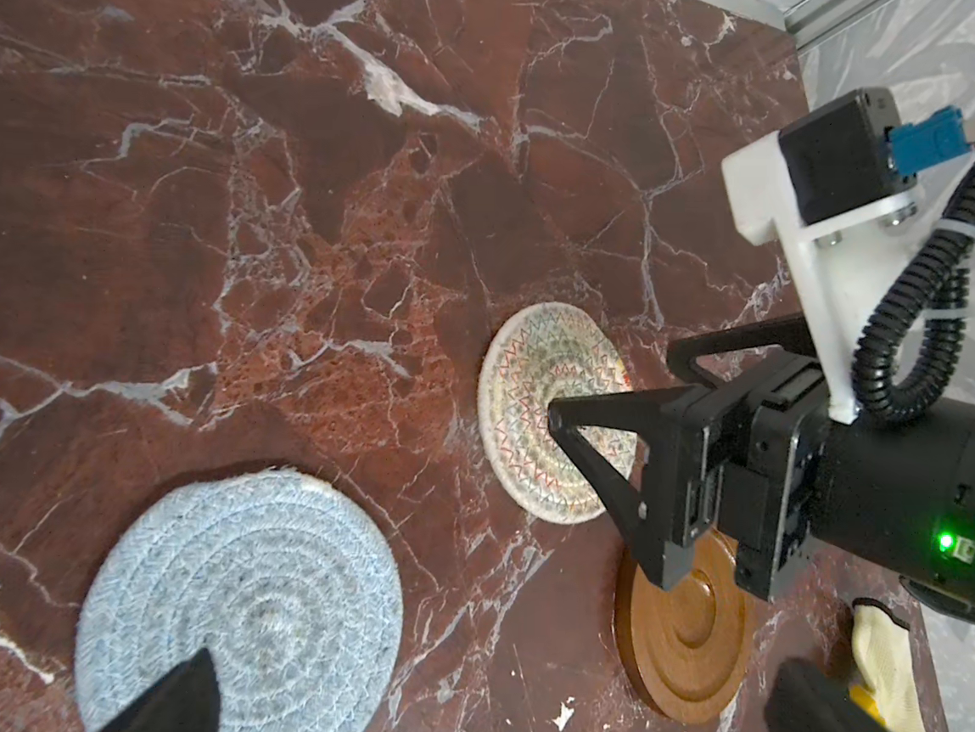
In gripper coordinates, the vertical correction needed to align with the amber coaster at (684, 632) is 18.3 centimetres down.
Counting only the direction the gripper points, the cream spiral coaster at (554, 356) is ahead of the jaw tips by 20.7 centimetres.
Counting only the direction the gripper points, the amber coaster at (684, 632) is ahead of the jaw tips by 16.4 centimetres.
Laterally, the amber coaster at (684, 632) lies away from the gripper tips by 11.2 centimetres to the right.
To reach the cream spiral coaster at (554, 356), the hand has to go right.
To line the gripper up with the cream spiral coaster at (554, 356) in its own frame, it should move 3.6 centimetres to the right and 4.1 centimetres down.
